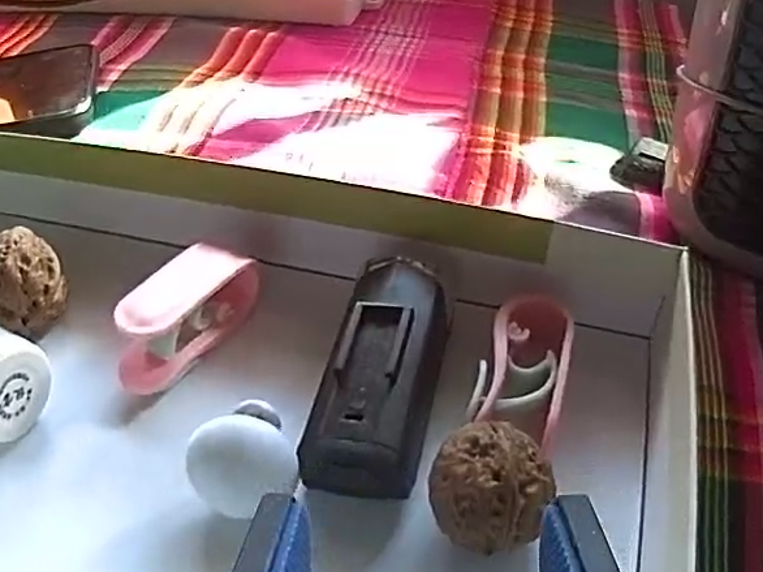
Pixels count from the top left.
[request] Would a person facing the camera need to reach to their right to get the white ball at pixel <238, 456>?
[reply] yes
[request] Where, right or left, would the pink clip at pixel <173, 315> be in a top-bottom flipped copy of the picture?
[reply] left
